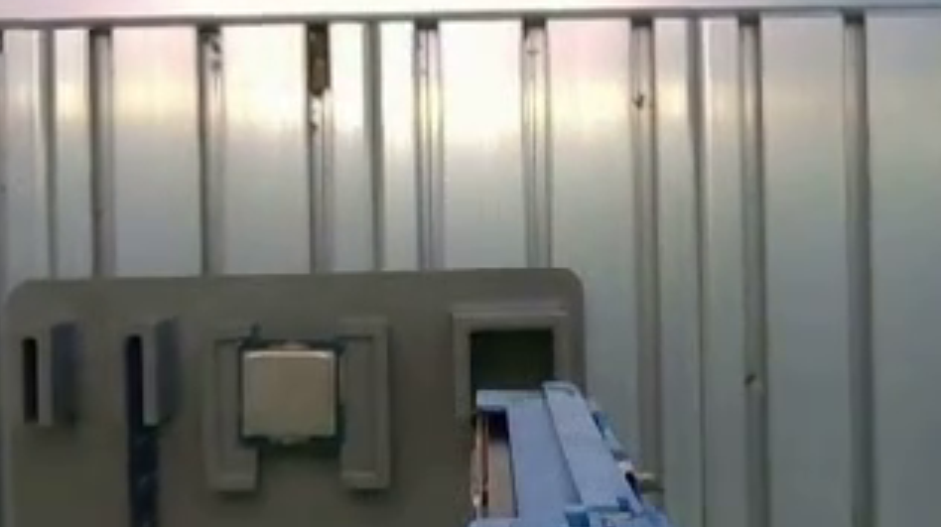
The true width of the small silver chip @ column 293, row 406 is 0.032 metres.
